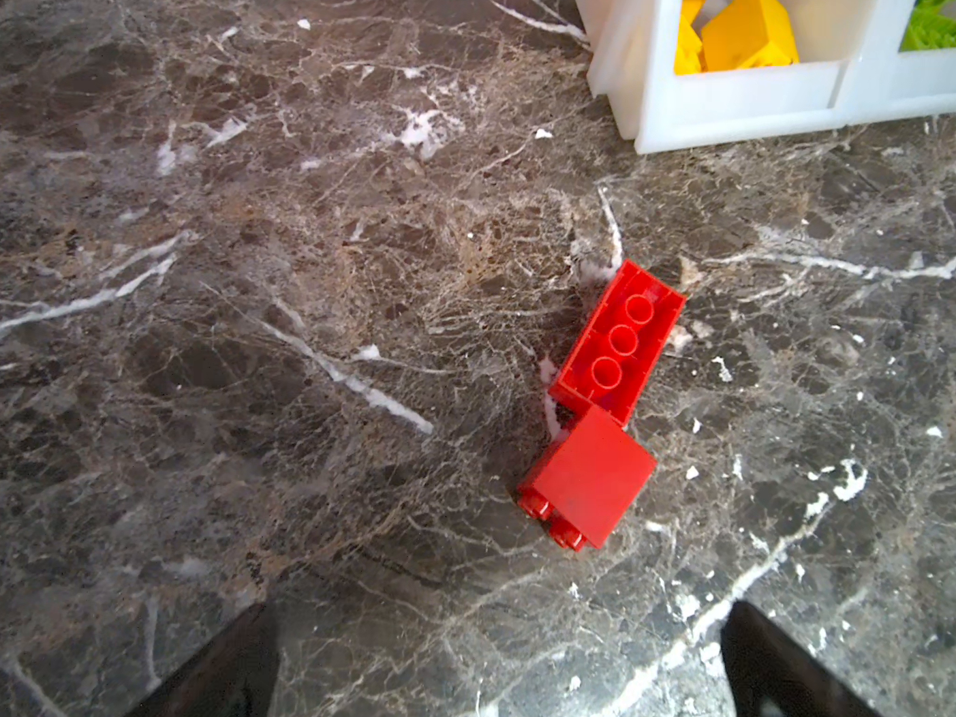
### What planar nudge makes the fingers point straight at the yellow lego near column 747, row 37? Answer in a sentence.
Slide 12.7cm to the right and 12.3cm up.

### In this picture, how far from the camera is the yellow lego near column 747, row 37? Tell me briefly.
Around 23.1cm.

